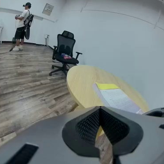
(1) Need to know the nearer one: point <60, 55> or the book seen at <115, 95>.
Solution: the book seen at <115, 95>
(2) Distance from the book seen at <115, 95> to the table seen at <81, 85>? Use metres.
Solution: 0.17m
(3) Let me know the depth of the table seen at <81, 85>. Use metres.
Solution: 0.31m
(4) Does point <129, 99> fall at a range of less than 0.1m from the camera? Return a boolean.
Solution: false
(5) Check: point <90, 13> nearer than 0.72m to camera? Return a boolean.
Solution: false
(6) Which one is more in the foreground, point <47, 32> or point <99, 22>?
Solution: point <99, 22>
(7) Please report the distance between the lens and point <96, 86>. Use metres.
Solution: 0.31m
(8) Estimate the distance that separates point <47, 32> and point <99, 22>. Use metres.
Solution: 3.07m
